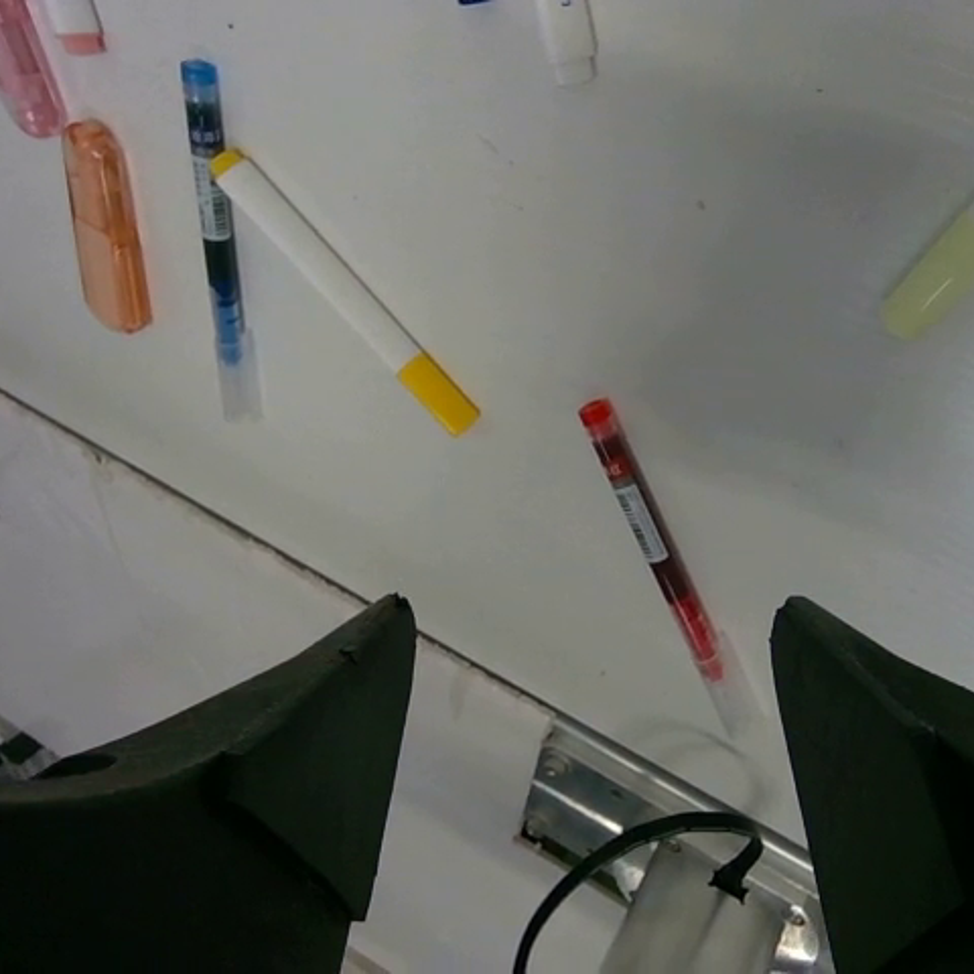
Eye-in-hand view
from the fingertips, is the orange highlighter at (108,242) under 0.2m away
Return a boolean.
false
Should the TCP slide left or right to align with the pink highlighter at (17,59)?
left
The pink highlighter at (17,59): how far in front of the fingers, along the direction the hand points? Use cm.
22.2cm
